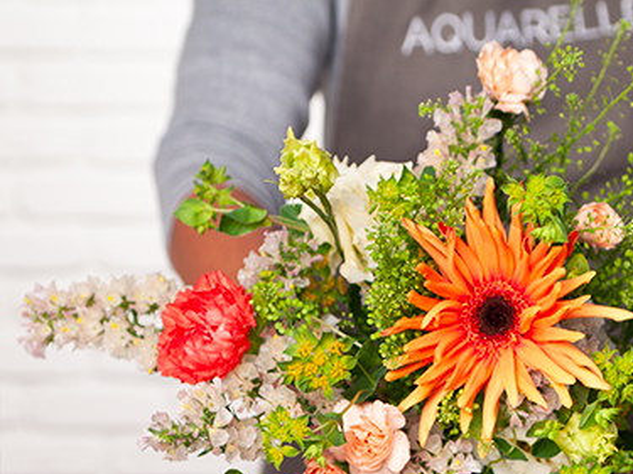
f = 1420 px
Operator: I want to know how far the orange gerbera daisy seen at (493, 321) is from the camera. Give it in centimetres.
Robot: It's about 64.2 cm away.
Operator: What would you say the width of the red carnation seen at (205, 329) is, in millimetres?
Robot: 50 mm or so.
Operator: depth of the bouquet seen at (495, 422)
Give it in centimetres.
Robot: The bouquet seen at (495, 422) sits about 65.8 cm away.
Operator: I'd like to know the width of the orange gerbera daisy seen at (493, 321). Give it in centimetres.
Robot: Something like 9.9 cm.
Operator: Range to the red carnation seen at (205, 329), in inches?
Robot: That's 25.5 in.
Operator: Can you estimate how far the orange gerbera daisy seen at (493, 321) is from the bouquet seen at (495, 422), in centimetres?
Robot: ~4.8 cm
